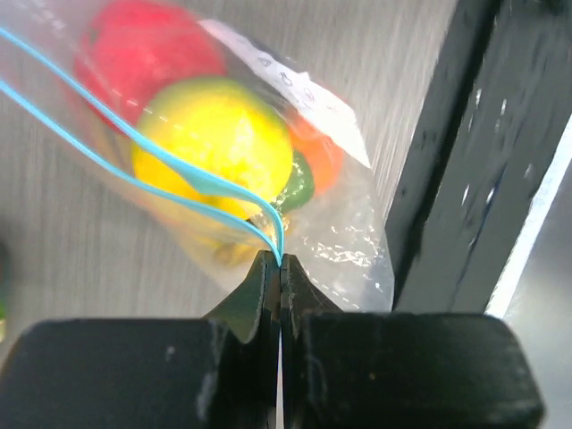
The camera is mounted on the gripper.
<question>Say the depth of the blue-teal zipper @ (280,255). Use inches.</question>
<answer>Around 5.3 in.</answer>
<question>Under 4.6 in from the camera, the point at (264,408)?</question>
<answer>Yes.</answer>
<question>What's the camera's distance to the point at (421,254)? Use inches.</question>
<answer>Around 14.5 in.</answer>
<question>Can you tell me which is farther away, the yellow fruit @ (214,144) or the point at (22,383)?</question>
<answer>The yellow fruit @ (214,144).</answer>
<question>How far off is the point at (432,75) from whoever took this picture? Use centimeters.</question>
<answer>Around 32.2 cm.</answer>
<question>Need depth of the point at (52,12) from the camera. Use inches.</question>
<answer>Around 10.8 in.</answer>
